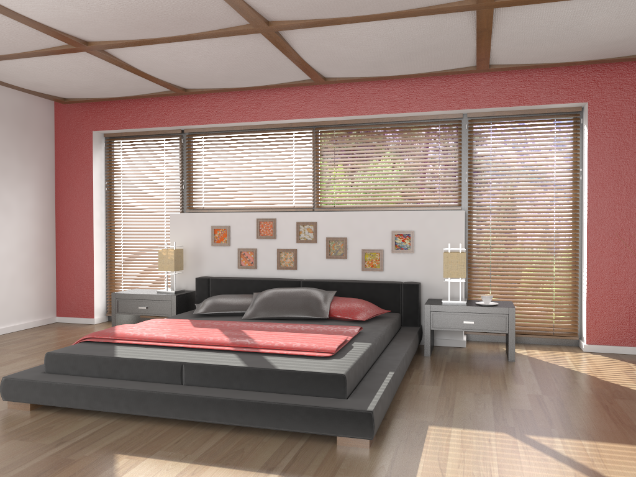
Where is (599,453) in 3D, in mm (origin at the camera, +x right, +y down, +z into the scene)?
(1310, 998, 2561)

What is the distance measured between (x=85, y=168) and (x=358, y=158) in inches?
118

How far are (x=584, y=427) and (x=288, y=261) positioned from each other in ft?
9.90

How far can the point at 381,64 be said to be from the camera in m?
4.28

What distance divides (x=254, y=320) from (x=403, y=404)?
1.54 metres

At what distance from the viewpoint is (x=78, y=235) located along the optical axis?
6.05 meters

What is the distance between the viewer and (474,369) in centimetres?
407

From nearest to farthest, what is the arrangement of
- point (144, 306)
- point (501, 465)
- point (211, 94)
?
point (501, 465), point (144, 306), point (211, 94)

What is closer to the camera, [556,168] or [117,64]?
[117,64]

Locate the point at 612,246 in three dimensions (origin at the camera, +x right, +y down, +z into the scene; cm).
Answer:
(246, 7, 459)

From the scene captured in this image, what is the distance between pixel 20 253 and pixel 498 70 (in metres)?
4.94

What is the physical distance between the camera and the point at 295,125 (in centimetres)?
550

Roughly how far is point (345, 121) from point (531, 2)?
2.37 metres

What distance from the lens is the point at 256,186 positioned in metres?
5.67

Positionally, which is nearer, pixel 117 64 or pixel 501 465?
pixel 501 465

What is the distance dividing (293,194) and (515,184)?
2101 mm

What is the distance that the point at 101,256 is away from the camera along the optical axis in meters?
6.13

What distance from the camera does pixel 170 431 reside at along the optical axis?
111 inches

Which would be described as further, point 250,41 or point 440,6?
point 250,41

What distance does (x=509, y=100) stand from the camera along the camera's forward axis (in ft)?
15.7

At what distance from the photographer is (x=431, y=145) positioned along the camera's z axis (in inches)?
203

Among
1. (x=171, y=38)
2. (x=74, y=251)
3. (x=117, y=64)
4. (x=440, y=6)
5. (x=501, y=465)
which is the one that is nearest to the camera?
(x=501, y=465)

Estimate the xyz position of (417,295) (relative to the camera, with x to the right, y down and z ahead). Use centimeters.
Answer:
(86, 50, 476)
